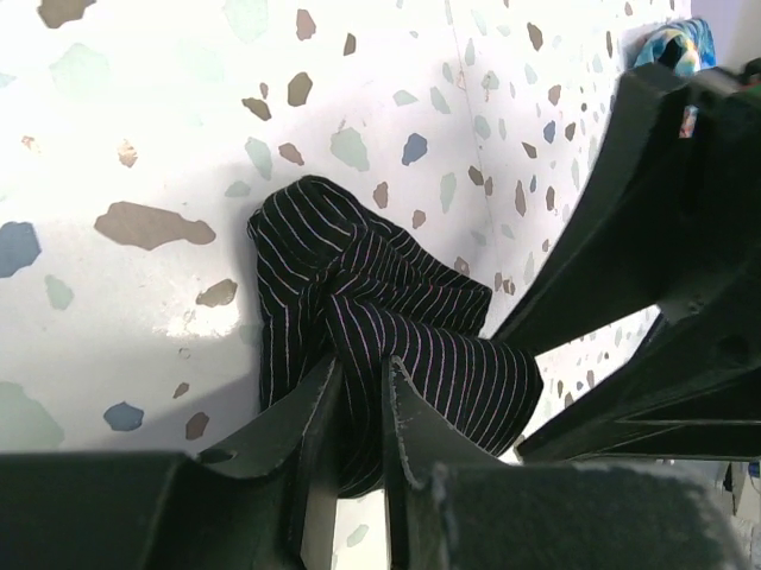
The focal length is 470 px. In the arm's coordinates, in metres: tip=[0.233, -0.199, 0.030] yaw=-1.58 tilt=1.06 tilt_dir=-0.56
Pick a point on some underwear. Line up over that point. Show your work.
Underwear: at (358, 292)
Spot straight below the gripper: (314, 355)
Offset right in the picture ≈ 0.003 m
Offset up in the picture ≈ 0.023 m
Picture right, in the arm's axes = (cos(yaw), sin(yaw)) = (cos(-1.58), sin(-1.58)) = (-0.009, -1.000)
Picture up, in the arm's axes = (-sin(yaw), cos(yaw)) = (1.000, -0.009)
Move = offset right × picture right + offset up × picture up = 0.003 × (-0.009, -1.000) + 0.023 × (1.000, -0.009) = (0.023, -0.003) m
Goal = tip + move = (0.233, -0.199) + (0.023, -0.003) = (0.256, -0.202) m
Length of the move = √(0.023² + (-0.003)²) = 0.023 m
Lined up already (within 0.02 m)? 0.023 ≥ 0.02, so no
